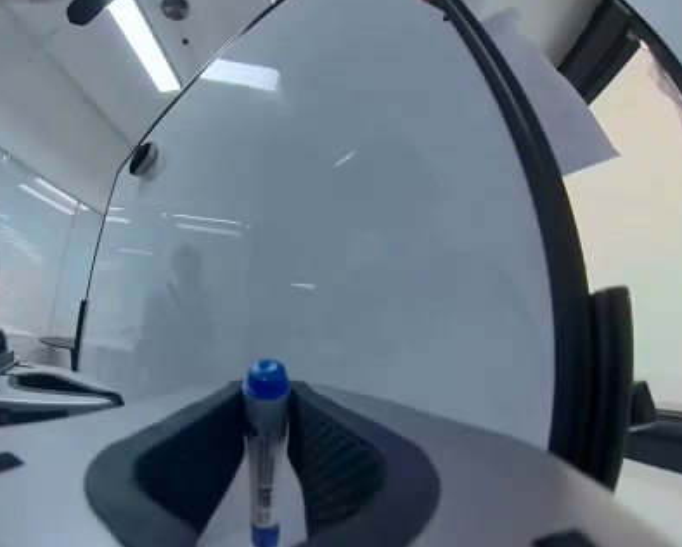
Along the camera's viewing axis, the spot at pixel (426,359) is 16 centimeters out.
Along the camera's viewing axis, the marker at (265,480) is 11 centimeters out.
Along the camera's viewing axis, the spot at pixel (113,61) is 145 centimeters out.
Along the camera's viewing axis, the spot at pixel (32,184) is 145 centimeters out.
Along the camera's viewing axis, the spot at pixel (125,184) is 66 centimeters out.
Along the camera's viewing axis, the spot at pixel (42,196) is 160 centimeters out.
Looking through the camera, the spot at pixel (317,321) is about 20 centimeters away.
